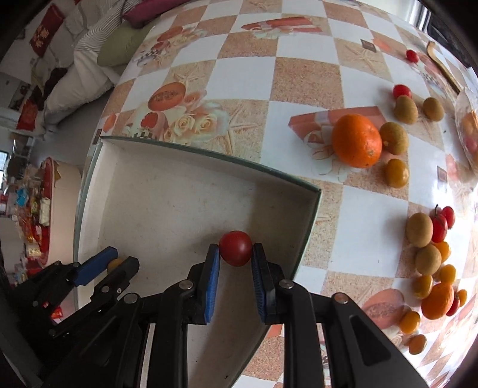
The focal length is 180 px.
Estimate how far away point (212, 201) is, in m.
0.14
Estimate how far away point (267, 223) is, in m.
0.13
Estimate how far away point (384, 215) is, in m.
0.10
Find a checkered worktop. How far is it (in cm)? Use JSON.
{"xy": [299, 72], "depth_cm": 13.2}
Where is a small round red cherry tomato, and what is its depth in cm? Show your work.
Position in the image: (235, 248)
Opposite edges: (235, 230), (235, 266)
Apparent span = 266 − 230 = 36 px
Real span ≈ 2.3 cm
Distance from the camera = focal length × real span / apparent span = 180 × 2.3 / 36 = 11.5 cm
